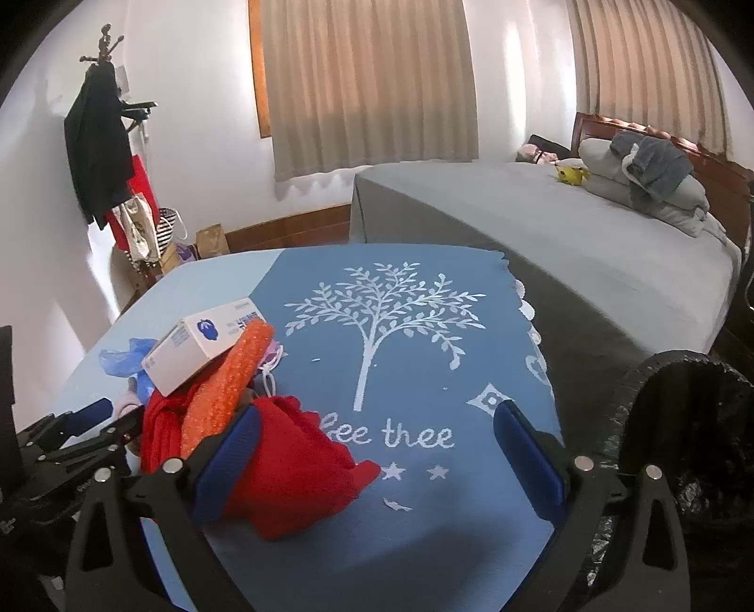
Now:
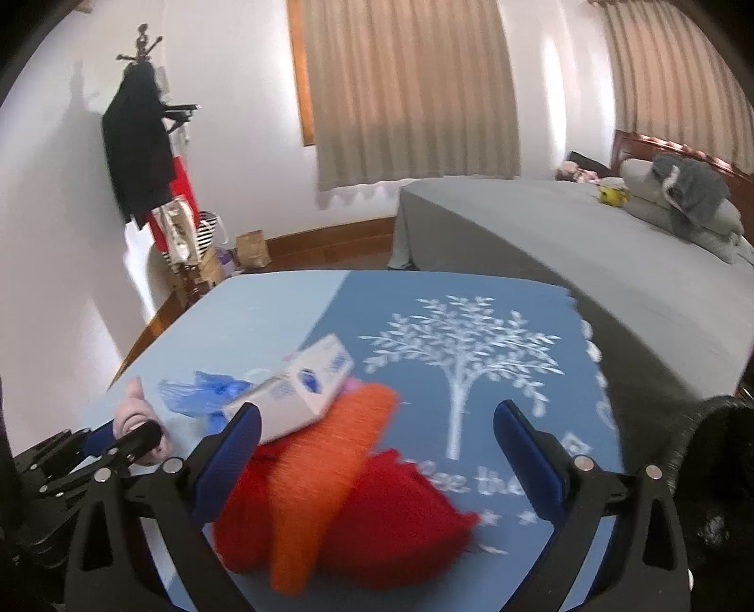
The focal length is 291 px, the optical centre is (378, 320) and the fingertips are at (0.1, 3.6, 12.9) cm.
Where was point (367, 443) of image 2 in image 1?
[246, 376]
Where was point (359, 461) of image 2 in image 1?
[235, 393]
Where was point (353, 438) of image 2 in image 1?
[235, 374]
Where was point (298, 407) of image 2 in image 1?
[194, 352]
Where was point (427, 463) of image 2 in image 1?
[332, 414]
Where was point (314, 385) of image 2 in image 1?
[212, 333]
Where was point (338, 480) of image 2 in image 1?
[217, 412]
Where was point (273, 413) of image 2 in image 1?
[174, 359]
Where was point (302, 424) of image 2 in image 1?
[199, 369]
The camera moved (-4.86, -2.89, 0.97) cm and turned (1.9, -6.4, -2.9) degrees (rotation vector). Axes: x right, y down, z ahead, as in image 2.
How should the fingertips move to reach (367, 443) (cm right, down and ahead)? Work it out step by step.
In image 1: (246, 376)
Lens distortion: too large to triangulate
Depth ≈ 12.7 cm
Right of the camera ≈ -0.5 cm
Down from the camera ≈ 5.7 cm
From the fingertips = (right, down, depth) - fingertips = (-0.5, 5.7, 12.7) - (0.1, 3.6, 12.9) = (-0.6, 2.1, -0.2) cm
Between the fingers? no
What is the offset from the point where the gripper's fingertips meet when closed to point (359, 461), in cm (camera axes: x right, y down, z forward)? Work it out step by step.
In image 1: (235, 393)
Lens distortion: too large to triangulate
Depth ≈ 12.2 cm
Right of the camera ≈ -0.8 cm
Down from the camera ≈ 6.4 cm
From the fingertips = (right, down, depth) - fingertips = (-0.8, 6.4, 12.2) - (0.1, 3.6, 12.9) = (-0.9, 2.8, -0.7) cm
Between the fingers? no
